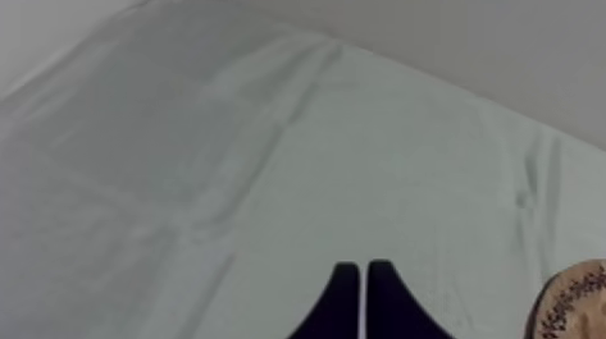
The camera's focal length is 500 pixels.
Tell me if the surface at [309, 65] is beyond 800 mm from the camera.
no
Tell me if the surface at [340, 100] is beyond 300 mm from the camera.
yes
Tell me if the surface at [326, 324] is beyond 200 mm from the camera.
no
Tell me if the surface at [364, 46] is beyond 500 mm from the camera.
yes
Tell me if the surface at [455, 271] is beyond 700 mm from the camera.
no
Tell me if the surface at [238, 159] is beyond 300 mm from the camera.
yes
